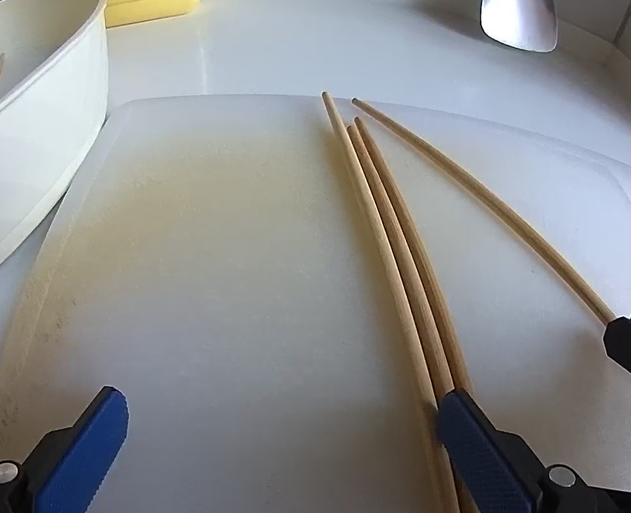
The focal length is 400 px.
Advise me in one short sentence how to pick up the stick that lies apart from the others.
Grip it gently across its thin shaft near the middle, so that it stays balanced.

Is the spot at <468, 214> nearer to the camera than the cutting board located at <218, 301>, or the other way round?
cutting board located at <218, 301>

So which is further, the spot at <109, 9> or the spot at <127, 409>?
spot at <109, 9>

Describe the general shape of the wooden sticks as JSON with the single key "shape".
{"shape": "long, thin rods"}

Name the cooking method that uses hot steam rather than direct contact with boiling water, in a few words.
Steaming.

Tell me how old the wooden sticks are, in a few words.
Can't tell from the photo.

